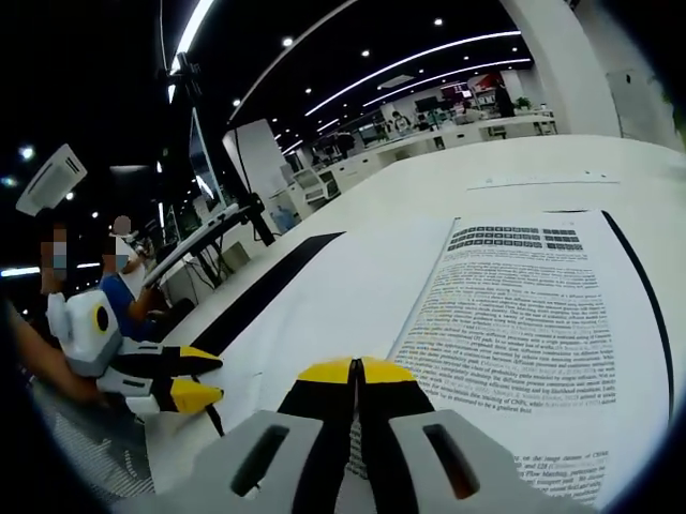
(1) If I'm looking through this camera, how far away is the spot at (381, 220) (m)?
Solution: 0.363
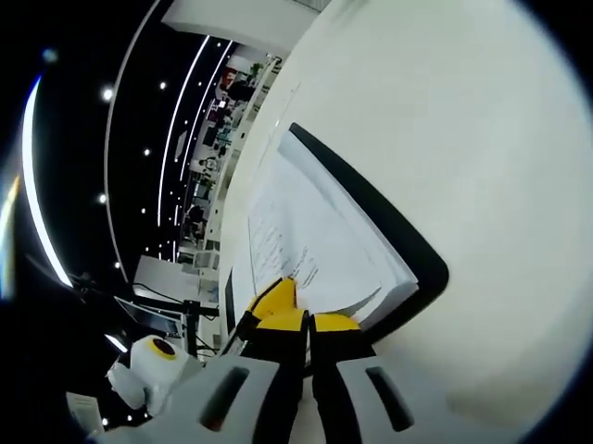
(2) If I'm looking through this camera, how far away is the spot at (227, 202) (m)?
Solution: 0.948
